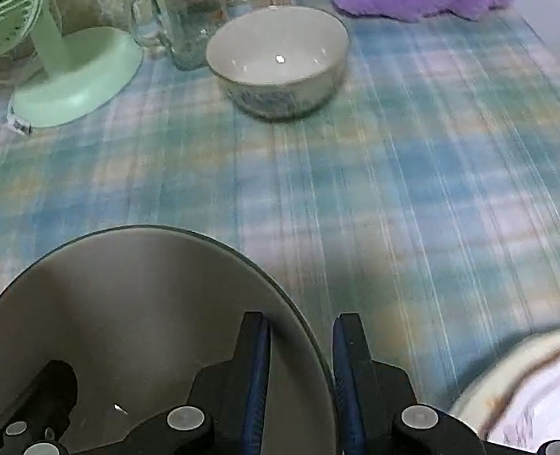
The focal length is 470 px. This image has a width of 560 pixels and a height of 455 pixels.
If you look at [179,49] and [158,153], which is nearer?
[158,153]

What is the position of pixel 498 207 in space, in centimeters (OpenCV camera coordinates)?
(17.2, -1.5, 34.2)

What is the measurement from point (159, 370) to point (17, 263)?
0.287 m

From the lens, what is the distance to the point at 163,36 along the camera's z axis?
0.448m

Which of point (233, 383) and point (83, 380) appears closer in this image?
point (233, 383)

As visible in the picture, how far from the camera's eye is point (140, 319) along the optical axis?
0.151 meters

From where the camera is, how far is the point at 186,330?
146 millimetres

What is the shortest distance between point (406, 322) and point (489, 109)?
9.07 inches

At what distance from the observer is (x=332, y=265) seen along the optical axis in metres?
0.334

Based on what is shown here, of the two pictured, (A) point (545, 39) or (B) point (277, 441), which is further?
(A) point (545, 39)

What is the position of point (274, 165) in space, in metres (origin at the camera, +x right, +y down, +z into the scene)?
(-0.005, -0.052, 0.392)

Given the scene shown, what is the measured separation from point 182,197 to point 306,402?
0.966 feet

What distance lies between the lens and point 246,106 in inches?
15.26

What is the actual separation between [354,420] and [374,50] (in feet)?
1.496

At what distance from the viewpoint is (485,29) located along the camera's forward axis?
18.72 inches

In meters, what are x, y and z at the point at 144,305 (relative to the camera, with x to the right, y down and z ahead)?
(-0.045, 0.026, 0.149)

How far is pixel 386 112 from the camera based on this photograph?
1.356 ft

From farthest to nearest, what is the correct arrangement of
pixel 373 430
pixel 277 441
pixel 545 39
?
1. pixel 545 39
2. pixel 277 441
3. pixel 373 430

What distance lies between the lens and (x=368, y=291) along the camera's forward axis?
31.8 cm

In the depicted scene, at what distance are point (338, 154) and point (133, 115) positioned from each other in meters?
0.216

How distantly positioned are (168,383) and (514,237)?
0.280m

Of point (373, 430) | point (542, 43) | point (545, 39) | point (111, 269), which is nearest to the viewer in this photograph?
point (373, 430)

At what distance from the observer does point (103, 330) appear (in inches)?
5.99
